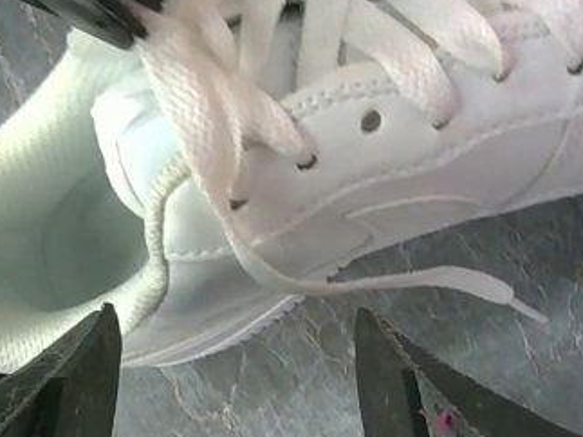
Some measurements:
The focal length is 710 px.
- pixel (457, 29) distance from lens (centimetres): 12
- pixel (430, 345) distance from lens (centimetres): 22
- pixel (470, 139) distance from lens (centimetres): 13
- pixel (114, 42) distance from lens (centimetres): 11
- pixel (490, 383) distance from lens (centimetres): 21
